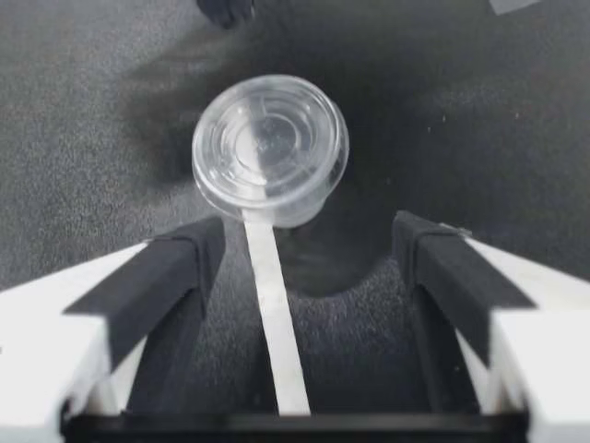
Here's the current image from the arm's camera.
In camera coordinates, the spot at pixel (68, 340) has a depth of 2.5 in.
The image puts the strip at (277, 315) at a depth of 6.9 in.
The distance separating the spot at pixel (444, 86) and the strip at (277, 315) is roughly 3.8 in.
